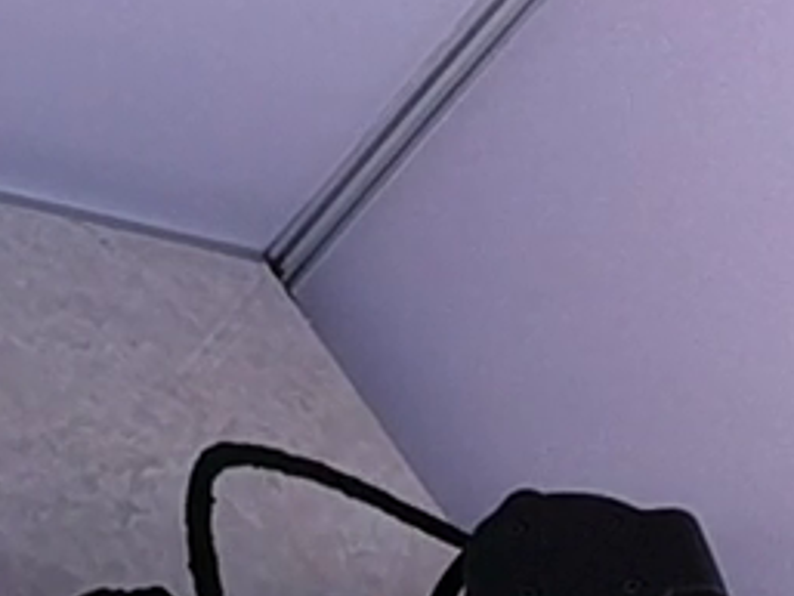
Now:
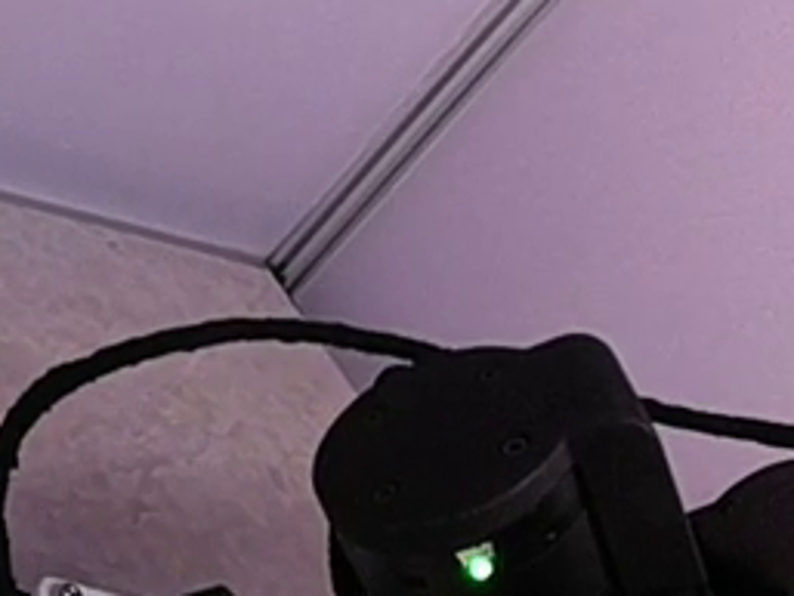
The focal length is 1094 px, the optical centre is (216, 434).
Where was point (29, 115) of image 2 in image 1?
[19, 113]
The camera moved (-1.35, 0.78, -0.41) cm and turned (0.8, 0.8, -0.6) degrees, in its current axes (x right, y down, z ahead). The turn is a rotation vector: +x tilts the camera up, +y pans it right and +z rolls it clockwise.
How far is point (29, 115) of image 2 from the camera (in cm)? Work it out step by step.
In image 1: (19, 113)
Lens distortion: too large to triangulate
Depth ≈ 72.1 cm
